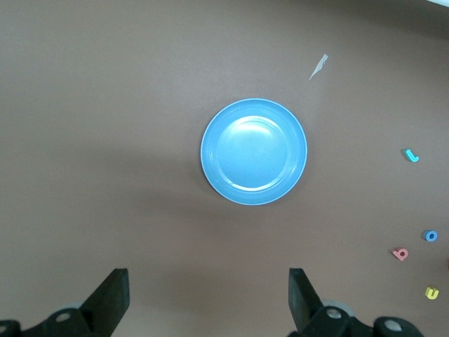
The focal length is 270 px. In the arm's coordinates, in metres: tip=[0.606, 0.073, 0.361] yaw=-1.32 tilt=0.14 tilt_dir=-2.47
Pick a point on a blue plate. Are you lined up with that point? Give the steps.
Blue plate: at (253, 144)
Going straight down, the gripper lands at: (210, 165)
Offset right in the image ≈ 0.083 m
Offset up in the image ≈ 0.037 m
Image right, in the arm's axes = (cos(yaw), sin(yaw)) = (cos(-1.32), sin(-1.32)) = (0.248, -0.969)
Image up, in the arm's axes = (-sin(yaw), cos(yaw)) = (0.969, 0.248)
Move = offset right × image right + offset up × image up = 0.083 × (0.248, -0.969) + 0.037 × (0.969, 0.248) = (0.056, -0.071) m
Target = tip + move = (0.606, 0.073) + (0.056, -0.071) = (0.662, 0.002) m
Length of the move = √(0.056² + (-0.071)²) = 0.090 m
Lined up (within 0.02 m)? 0.090 ≥ 0.02, so no
